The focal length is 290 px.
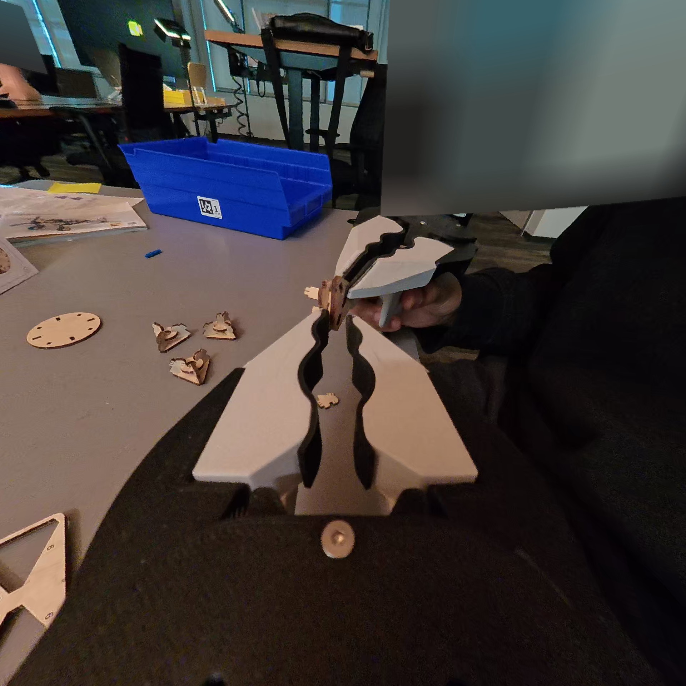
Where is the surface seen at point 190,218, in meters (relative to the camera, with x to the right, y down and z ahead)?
(-0.269, -0.219, 0.507)

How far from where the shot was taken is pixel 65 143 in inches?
80.94

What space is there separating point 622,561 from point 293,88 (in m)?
1.865

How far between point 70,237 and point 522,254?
2.925 metres

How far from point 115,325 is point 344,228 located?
0.405 meters

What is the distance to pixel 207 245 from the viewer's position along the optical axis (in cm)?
44.0

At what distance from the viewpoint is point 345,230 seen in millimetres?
546

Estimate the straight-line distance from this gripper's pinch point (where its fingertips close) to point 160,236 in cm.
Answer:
44.2

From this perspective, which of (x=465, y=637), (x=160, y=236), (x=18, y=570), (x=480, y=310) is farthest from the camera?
(x=160, y=236)

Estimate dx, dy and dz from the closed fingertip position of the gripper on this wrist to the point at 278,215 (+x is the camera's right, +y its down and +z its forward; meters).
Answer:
(-0.100, -0.185, 0.297)

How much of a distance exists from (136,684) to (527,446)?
0.282 meters

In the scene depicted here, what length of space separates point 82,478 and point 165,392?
7.1 centimetres

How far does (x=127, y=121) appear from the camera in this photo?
174.7 cm

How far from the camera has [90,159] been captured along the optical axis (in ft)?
6.136

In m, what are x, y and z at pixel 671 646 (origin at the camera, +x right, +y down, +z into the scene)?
(0.164, 0.152, 0.144)

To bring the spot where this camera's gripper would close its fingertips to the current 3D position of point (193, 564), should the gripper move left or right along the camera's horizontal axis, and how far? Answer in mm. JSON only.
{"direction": "left", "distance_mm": 24}

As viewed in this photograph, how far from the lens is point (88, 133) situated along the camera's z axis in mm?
1718

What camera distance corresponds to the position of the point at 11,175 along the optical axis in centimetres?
229.2

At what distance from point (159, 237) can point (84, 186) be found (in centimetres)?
34.3

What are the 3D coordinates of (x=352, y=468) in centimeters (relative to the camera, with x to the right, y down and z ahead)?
(0.6, 8.5, 19.4)

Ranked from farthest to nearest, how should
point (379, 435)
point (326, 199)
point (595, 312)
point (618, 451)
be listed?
point (326, 199), point (595, 312), point (618, 451), point (379, 435)

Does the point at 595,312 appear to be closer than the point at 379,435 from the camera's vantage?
No

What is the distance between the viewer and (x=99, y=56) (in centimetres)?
250.5

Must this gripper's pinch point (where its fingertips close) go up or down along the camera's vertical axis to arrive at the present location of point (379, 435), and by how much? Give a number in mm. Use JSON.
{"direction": "down", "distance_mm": 38}

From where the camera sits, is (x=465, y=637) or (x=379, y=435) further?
(x=379, y=435)

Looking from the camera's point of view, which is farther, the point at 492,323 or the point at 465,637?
the point at 492,323

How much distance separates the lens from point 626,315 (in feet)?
0.675
